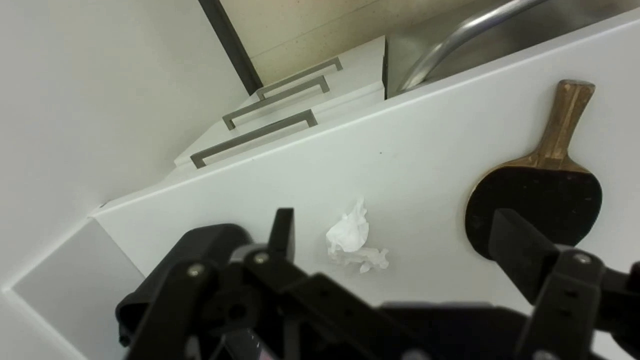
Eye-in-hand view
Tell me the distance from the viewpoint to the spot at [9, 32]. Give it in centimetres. Along the camera's viewing axis, the spot at [9, 32] is 50.6cm out.
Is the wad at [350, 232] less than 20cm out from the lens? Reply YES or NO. NO.
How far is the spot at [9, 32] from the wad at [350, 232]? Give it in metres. Measured in 3D, the distance from the spot at [9, 32] to the wad at [350, 232] is 0.544m.
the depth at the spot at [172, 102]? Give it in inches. From the lens, the spot at [172, 102] is about 32.4in away.
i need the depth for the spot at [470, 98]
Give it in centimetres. From where the picture was taken, the spot at [470, 98] is about 41.0cm away.
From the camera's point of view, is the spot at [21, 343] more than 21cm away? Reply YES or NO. YES.
